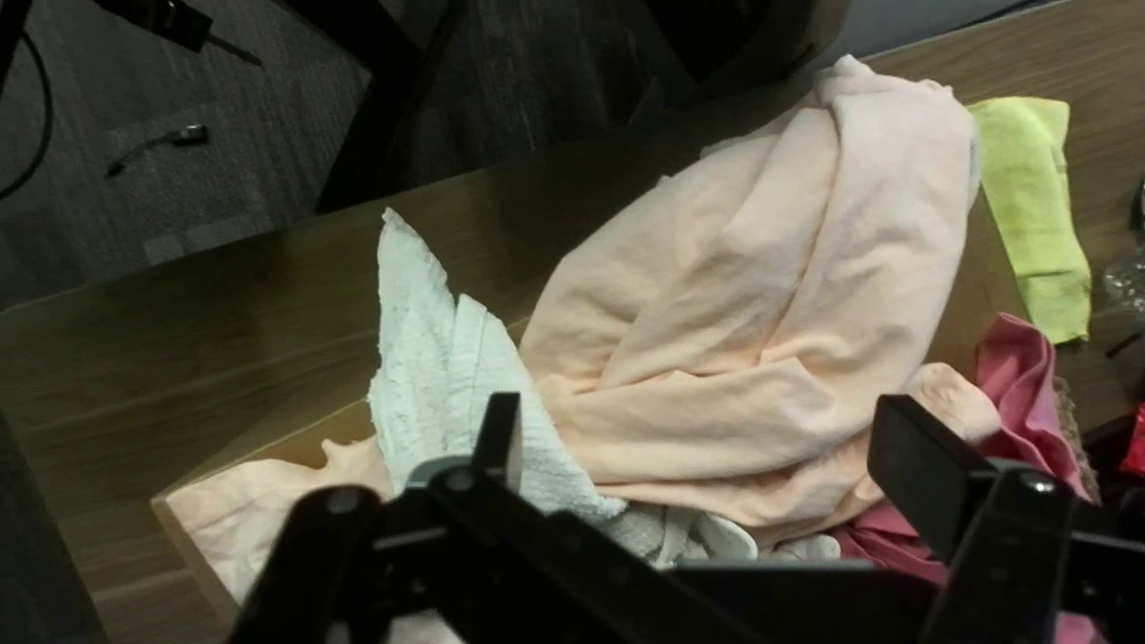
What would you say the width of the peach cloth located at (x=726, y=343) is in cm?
16.0
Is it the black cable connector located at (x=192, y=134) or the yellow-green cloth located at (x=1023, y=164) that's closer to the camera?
yellow-green cloth
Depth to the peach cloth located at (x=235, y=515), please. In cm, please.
32.0
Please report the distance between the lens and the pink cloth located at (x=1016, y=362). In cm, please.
32.4
